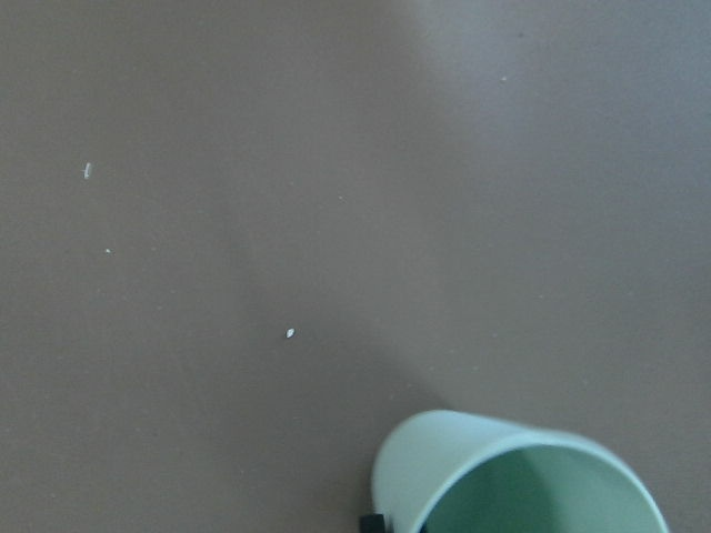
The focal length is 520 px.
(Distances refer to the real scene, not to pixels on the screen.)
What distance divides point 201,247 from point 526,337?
0.16 m

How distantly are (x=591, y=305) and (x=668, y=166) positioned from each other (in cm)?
8.6

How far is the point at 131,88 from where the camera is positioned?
9.73 inches

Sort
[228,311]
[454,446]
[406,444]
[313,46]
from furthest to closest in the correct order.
1. [313,46]
2. [228,311]
3. [406,444]
4. [454,446]

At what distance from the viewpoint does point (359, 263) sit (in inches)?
9.67

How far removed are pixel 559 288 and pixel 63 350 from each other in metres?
0.23

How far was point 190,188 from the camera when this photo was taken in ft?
0.80

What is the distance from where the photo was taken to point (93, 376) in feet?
0.75

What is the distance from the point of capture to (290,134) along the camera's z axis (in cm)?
25.1

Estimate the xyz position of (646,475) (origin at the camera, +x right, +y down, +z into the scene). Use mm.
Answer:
(138, 98, 245)

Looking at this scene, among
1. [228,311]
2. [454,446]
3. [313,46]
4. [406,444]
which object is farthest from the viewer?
[313,46]

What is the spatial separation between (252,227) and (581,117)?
0.577ft

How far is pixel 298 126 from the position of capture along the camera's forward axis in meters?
0.25

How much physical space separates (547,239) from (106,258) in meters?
0.21

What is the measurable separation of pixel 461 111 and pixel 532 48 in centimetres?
5.3

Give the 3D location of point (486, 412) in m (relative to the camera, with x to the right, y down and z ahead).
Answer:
(0.061, 0.067, 0.242)

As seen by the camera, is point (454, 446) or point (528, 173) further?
point (528, 173)

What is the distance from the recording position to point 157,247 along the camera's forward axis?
0.783 feet

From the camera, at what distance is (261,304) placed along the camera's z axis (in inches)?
9.42

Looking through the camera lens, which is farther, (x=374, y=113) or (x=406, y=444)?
(x=374, y=113)

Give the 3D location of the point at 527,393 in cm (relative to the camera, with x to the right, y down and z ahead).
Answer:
(8.1, 5.9, 24.5)

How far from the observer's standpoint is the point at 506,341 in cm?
24.7
